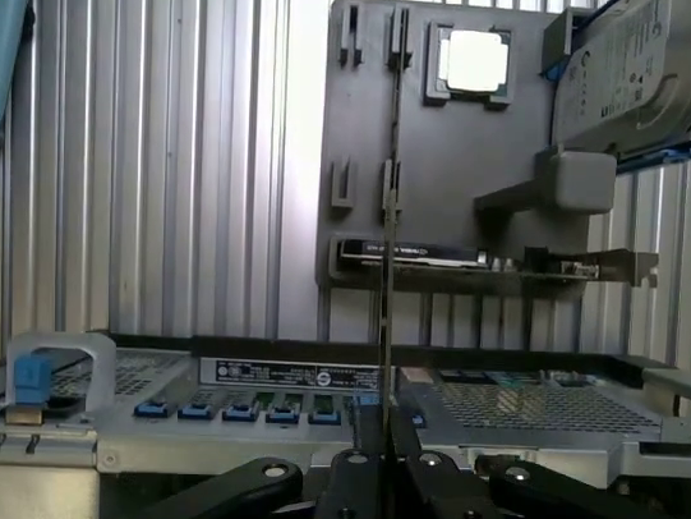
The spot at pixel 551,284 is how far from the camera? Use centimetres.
39.1 centimeters

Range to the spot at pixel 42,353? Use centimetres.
23.8 centimeters

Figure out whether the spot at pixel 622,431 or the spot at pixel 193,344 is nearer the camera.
The spot at pixel 622,431

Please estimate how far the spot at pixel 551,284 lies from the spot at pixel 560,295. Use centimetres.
1.2 centimeters

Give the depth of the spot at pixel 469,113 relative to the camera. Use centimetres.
38.1 centimeters

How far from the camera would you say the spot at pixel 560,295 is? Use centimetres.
39.2 centimeters

